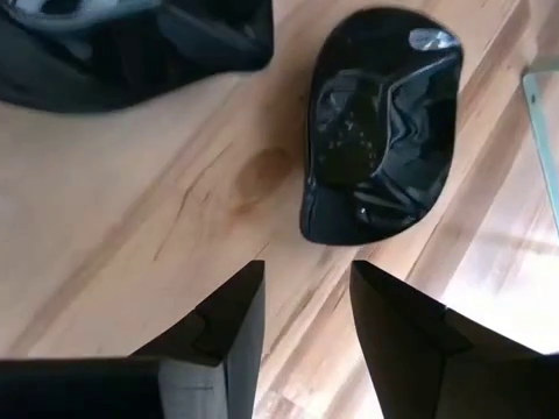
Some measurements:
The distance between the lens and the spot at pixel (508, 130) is 25.2cm.
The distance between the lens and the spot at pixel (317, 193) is 13.2cm.
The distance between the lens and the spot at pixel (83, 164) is 10.1cm.
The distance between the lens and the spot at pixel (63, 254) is 10.2cm.
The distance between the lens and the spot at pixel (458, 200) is 22.7cm.
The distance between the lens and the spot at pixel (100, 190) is 10.5cm.
